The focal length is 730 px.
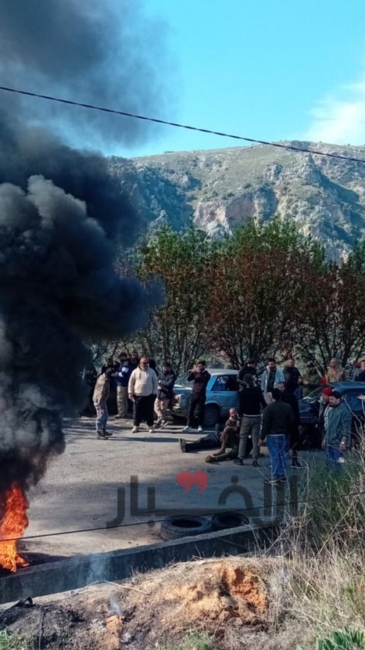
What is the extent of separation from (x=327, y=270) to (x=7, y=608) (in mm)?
20058

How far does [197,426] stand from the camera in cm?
1830

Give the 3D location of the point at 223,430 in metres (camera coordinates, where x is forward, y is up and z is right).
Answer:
(14.61, -2.11, 0.81)

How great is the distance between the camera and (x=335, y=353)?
2541 cm

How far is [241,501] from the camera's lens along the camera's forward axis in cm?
1073

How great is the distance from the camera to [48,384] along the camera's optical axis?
9.28 metres

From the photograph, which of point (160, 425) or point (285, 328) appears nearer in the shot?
point (160, 425)

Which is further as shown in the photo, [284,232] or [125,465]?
[284,232]

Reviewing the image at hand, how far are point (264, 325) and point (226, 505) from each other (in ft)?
45.6

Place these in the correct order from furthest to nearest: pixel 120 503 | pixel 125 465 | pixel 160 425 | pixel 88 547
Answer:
pixel 160 425 > pixel 125 465 > pixel 120 503 > pixel 88 547

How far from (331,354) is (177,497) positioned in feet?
50.1

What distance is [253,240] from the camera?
24.6 m

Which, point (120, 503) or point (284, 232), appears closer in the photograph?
point (120, 503)

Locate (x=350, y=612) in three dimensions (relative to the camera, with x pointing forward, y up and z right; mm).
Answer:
(5733, -2289, 1341)

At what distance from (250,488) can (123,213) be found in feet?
15.8

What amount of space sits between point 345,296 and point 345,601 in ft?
63.9

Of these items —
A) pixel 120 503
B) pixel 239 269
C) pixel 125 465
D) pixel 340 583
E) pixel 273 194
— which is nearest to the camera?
pixel 340 583

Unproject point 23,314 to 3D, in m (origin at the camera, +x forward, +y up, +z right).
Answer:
(9.47, 0.13, -2.04)

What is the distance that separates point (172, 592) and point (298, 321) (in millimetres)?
18655

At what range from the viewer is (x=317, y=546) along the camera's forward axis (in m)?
6.75

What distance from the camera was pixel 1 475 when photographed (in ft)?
28.2

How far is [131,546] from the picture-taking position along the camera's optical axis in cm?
875

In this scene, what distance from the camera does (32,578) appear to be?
24.1ft
